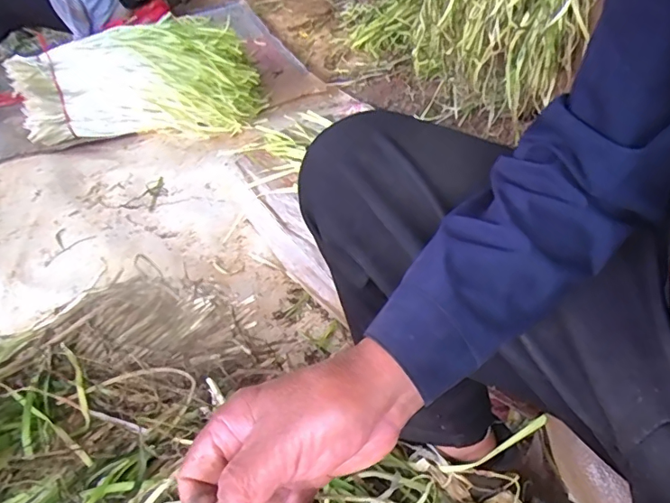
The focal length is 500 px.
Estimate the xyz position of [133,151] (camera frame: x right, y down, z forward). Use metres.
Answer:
(-0.556, -0.277, 1.441)

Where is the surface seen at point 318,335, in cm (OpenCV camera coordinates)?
(-2.9, 15.6, 93.0)

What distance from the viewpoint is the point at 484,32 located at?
1.033m

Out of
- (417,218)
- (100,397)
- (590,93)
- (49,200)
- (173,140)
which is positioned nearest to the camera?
(590,93)

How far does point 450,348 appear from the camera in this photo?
29.4 cm

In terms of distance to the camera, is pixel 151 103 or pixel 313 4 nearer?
pixel 151 103

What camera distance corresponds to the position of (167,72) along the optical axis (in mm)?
1434

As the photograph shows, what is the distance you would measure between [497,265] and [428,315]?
56 mm

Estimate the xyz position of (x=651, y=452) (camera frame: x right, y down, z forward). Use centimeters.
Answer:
(19.5, 12.4, 29.7)

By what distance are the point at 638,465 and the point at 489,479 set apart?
0.309 meters

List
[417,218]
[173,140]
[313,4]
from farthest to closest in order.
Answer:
[313,4] > [173,140] > [417,218]

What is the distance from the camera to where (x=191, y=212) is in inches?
47.95

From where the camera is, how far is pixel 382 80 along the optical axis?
1.677 m

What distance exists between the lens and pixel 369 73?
1734 millimetres

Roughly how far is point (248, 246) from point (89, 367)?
55.5 centimetres

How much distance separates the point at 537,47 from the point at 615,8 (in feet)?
2.569

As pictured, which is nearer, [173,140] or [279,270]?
[279,270]

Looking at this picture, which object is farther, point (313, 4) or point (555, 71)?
point (313, 4)

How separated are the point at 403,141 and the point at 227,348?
38.1 centimetres

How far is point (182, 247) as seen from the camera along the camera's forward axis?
44.65 inches

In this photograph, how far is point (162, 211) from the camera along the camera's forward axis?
1.236m

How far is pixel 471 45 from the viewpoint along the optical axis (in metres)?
1.091

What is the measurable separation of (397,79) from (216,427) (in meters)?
1.536
